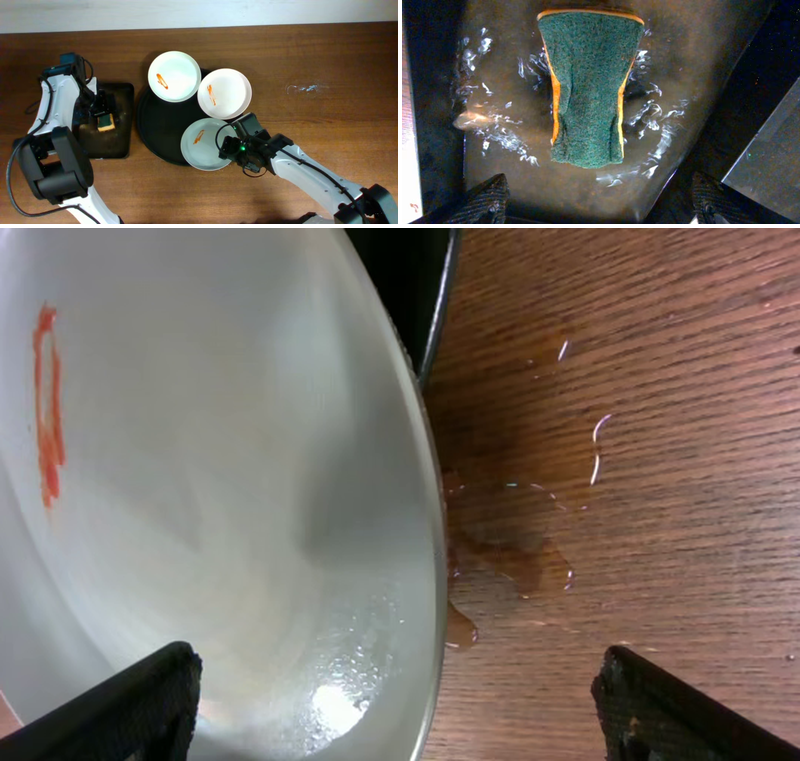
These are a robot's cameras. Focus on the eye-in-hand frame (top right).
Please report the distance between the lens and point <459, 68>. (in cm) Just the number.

13.4

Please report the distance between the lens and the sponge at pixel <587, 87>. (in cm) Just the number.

11.3

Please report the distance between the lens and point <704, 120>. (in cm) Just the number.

15.7

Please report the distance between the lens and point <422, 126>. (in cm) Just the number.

11.8

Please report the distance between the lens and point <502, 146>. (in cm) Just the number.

16.3

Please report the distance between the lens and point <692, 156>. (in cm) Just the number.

16.2

